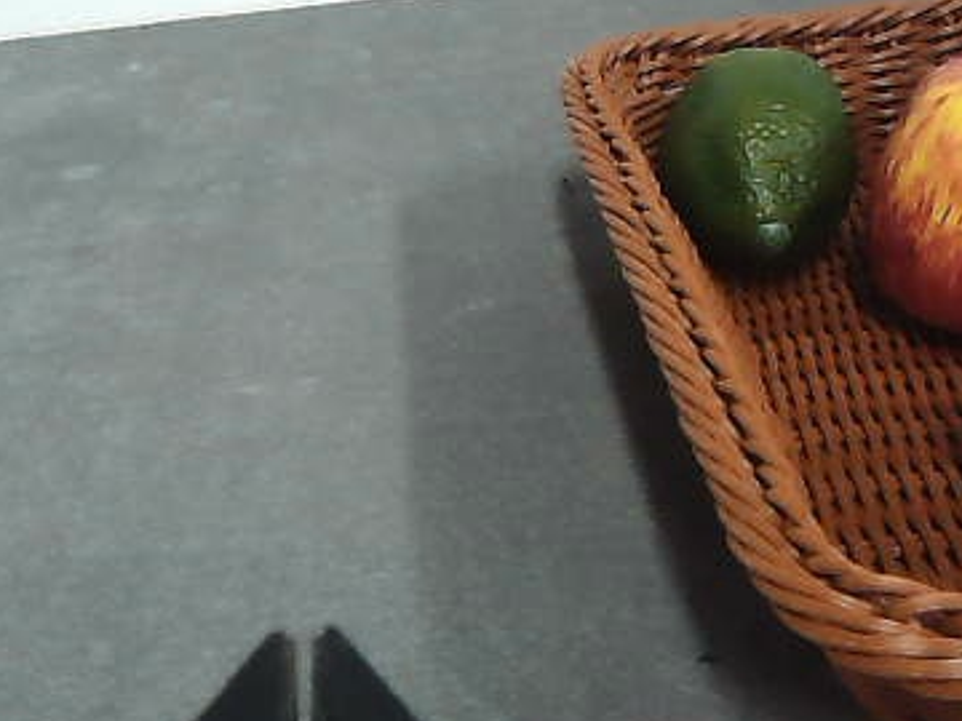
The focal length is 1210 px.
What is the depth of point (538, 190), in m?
0.471
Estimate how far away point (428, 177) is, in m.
0.494
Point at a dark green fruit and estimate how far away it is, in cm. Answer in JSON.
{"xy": [762, 150], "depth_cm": 34.9}
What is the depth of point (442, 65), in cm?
60.6
